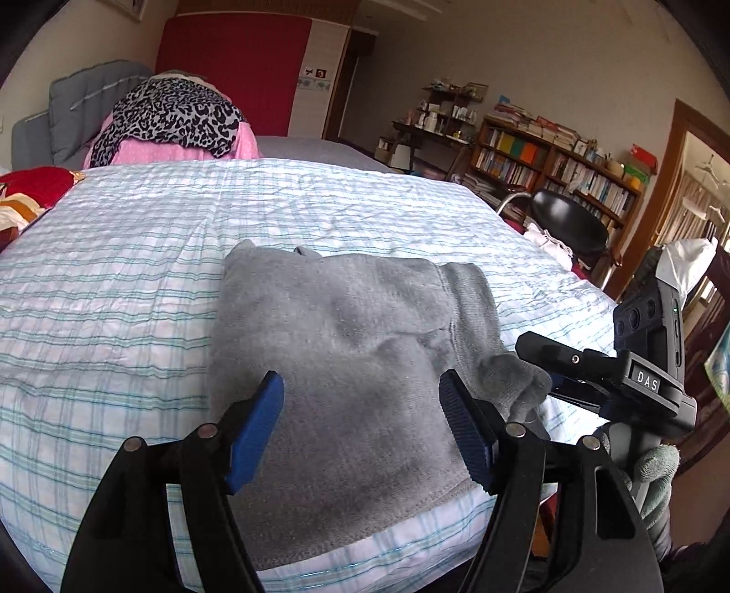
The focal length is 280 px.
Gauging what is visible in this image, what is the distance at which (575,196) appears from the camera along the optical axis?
1.56 metres

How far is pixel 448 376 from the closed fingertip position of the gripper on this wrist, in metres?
0.04

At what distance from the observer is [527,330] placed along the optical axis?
0.34m

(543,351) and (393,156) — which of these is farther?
(393,156)

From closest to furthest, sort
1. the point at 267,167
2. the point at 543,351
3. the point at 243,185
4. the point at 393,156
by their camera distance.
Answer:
the point at 543,351
the point at 243,185
the point at 267,167
the point at 393,156

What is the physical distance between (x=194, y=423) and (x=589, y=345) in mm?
519

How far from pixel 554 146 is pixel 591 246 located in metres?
1.24

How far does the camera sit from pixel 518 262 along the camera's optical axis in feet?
1.85

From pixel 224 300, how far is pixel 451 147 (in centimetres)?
286.9

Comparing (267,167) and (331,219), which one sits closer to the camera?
(331,219)

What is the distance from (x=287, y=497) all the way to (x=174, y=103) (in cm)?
126.9

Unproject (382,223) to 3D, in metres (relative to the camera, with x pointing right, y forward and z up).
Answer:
(0.041, 0.540, 0.153)

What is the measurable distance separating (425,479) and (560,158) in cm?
248.8

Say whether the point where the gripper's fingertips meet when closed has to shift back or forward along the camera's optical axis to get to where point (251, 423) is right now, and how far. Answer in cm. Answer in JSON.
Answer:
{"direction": "back", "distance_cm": 5.2}

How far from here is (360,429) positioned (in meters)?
0.12

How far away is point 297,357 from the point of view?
150 mm

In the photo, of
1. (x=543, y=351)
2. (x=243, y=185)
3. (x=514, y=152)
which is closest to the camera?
(x=543, y=351)

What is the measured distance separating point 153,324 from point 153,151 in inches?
36.64

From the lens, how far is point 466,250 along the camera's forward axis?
54.0cm

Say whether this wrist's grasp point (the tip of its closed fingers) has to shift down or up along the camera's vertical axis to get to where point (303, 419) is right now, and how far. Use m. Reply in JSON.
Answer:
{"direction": "down", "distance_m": 0.021}

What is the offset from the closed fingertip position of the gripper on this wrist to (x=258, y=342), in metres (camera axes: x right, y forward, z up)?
(-0.059, 0.021, 0.011)

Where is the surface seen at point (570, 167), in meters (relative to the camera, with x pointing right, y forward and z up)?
(1.628, 1.553, 1.046)

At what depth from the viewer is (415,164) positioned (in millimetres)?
3344

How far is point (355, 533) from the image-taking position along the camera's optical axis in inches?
3.47

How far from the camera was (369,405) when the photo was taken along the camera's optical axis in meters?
0.14

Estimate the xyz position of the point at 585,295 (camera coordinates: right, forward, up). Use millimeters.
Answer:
(502, 482, 13)
